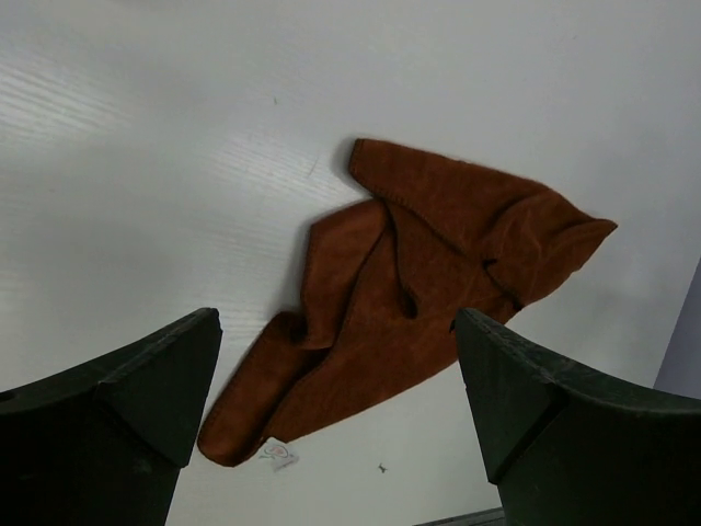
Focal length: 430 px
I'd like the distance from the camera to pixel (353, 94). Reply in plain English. The photo places pixel (353, 94) at a depth of 29.0 cm.
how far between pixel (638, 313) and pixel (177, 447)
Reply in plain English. A straight line from pixel (638, 313) to pixel (177, 447) would be 65.0 cm long.
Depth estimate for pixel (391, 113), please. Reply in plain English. The distance from the camera to pixel (391, 113) comes out to 30.9 cm.
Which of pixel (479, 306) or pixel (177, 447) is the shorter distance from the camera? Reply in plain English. Between pixel (479, 306) and pixel (177, 447), the lens is nearest to pixel (177, 447).
